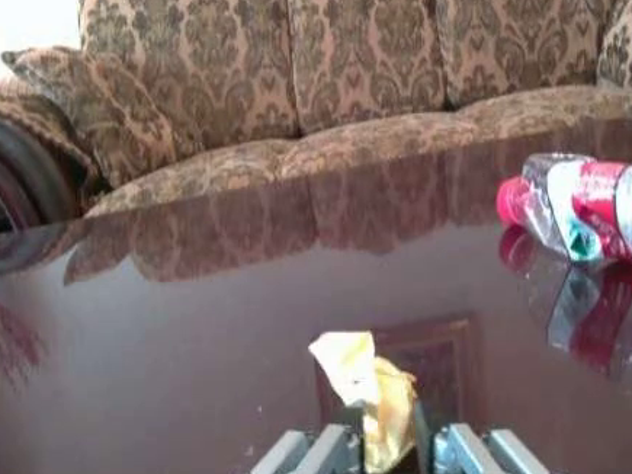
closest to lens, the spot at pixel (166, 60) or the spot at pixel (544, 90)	spot at pixel (544, 90)
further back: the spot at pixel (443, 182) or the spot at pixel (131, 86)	spot at pixel (131, 86)
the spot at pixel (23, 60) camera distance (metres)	1.34
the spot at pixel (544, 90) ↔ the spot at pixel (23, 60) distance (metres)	1.48
